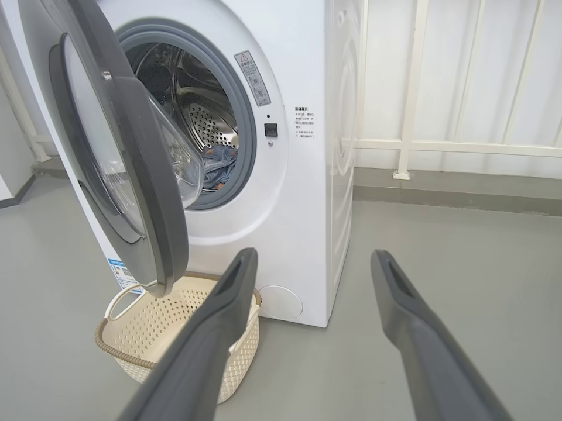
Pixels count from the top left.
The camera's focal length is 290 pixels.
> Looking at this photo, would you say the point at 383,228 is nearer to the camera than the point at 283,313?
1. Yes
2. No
2.
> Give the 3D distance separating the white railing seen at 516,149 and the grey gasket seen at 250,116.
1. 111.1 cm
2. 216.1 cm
1.
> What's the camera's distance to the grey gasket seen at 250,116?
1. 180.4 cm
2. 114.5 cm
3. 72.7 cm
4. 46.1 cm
4.
